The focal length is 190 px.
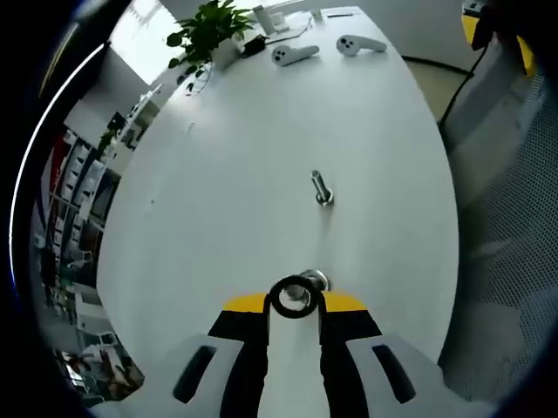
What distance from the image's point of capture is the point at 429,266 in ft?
0.512

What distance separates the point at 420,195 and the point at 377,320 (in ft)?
0.505

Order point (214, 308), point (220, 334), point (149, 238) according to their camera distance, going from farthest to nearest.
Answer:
point (149, 238), point (214, 308), point (220, 334)

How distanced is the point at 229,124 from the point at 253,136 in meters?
0.100

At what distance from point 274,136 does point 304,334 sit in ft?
0.989

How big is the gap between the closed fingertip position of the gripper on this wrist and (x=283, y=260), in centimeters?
9.4

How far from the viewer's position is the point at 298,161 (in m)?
0.261

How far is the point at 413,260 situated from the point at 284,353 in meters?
0.185

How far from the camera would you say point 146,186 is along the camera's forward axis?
442mm

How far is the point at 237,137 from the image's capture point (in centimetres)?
33.7

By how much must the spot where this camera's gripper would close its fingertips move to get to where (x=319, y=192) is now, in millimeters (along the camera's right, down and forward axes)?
(32, -72, 66)

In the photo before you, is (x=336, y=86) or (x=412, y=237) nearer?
(x=412, y=237)

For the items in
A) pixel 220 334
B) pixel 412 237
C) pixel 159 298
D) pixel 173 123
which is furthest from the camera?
pixel 173 123

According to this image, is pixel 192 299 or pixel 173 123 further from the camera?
pixel 173 123

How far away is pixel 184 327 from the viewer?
23.2 centimetres

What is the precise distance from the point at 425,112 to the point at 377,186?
0.589ft

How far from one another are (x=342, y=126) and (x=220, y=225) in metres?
0.245

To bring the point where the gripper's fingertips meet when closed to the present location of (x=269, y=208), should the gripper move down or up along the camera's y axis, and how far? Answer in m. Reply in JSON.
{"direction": "up", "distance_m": 0.055}

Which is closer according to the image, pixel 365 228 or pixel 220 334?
pixel 220 334

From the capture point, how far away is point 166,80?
2300mm

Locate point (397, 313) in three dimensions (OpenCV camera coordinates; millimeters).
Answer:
(114, 109, 152)

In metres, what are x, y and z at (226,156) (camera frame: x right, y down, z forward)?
(-0.124, -0.107, 0.326)

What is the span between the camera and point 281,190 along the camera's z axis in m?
0.255

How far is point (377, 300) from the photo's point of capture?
166mm

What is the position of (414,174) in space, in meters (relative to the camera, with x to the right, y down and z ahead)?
(0.158, -0.048, 0.195)

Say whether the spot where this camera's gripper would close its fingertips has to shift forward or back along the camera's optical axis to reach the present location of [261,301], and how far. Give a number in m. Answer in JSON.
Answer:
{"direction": "back", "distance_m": 0.026}

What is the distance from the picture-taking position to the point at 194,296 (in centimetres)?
24.5
